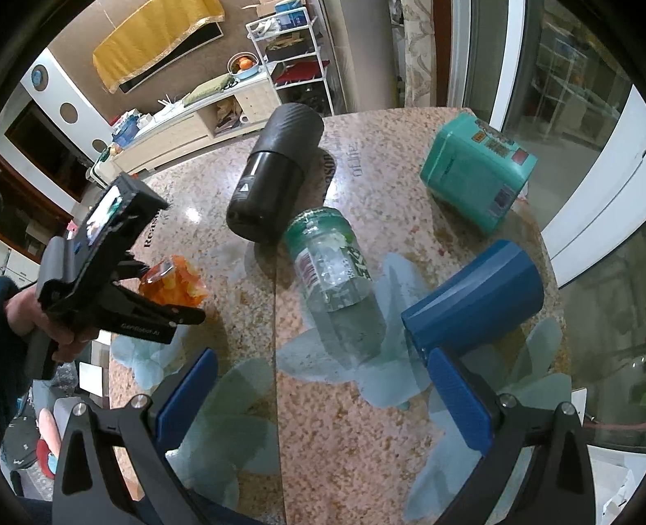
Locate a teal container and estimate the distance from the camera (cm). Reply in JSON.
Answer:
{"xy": [477, 176], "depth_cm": 17.7}

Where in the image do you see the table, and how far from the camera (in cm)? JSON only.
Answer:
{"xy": [362, 446], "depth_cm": 18.5}

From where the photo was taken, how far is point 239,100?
135.0 centimetres

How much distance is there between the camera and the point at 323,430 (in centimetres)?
19.9

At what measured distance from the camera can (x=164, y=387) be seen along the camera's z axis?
0.237 ft

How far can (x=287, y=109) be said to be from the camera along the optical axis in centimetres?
27.6

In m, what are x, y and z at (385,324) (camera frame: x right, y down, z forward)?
(0.059, 0.059, 0.228)

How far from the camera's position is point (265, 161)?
24.9 cm

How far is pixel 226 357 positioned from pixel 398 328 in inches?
7.27

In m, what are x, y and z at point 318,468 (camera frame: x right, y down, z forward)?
(-0.005, 0.198, 0.182)

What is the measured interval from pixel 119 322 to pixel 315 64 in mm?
1688

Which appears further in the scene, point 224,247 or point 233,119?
point 233,119

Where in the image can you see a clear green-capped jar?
(333,274)

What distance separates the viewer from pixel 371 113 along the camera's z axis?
355 millimetres

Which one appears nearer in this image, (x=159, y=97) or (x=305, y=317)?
(x=305, y=317)

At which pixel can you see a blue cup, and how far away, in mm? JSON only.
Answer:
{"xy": [477, 301], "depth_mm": 158}

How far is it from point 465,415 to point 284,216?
23.7cm

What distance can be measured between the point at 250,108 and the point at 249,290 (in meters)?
1.624

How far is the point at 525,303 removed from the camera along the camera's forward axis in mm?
145

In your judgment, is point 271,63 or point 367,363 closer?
point 367,363

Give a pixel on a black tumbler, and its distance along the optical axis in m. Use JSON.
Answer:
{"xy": [275, 171], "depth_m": 0.249}

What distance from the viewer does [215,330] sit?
264mm
